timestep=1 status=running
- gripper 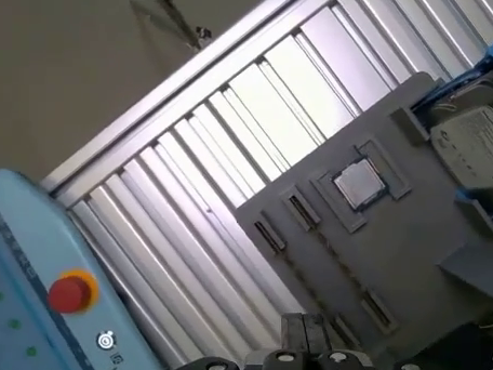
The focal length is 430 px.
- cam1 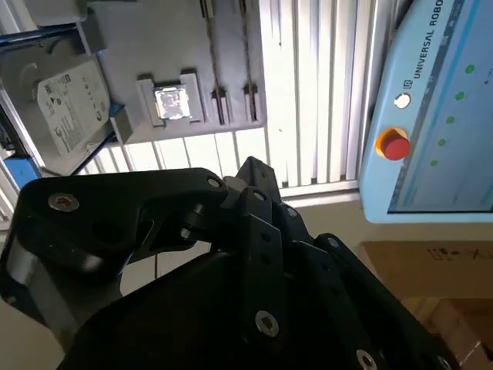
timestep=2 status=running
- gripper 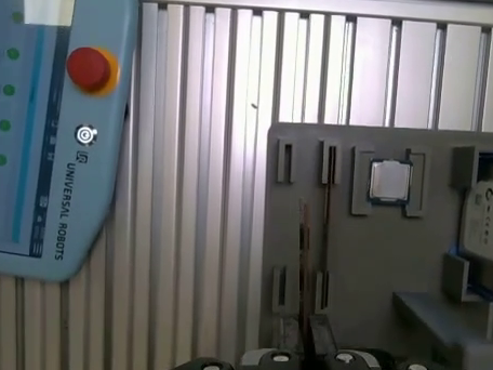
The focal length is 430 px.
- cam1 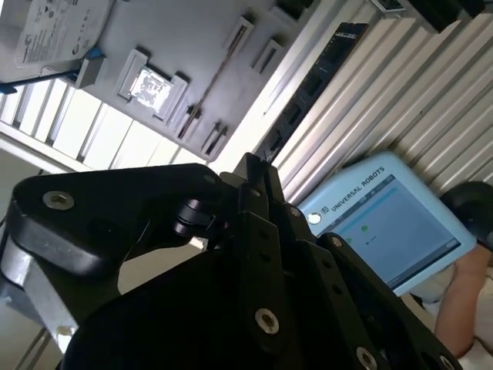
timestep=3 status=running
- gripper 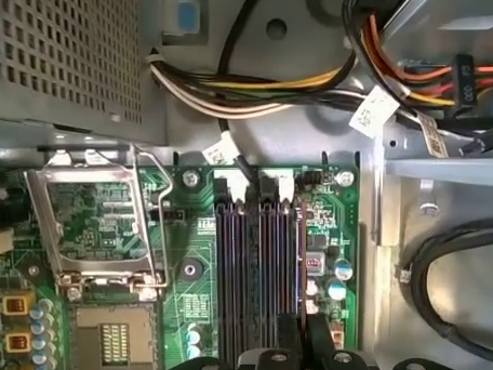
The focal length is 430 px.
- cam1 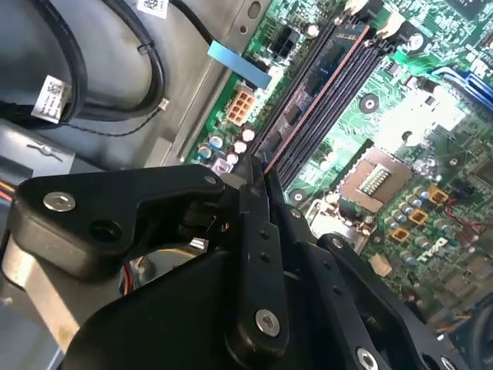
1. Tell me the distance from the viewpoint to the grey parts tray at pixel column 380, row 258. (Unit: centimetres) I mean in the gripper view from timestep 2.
36.7 centimetres
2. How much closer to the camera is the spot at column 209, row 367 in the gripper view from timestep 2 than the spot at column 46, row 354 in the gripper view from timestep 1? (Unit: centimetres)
26.6 centimetres
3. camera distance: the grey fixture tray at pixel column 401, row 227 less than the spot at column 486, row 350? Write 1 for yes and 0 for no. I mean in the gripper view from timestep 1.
0
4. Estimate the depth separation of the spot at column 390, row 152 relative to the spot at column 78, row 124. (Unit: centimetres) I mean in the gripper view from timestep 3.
9.0 centimetres
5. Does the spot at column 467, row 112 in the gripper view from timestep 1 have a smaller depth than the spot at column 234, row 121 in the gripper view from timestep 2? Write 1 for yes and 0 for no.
1
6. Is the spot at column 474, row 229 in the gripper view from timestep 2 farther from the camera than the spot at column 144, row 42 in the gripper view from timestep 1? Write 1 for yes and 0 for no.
0
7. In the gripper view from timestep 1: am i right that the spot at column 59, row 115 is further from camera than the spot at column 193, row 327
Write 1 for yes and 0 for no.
1
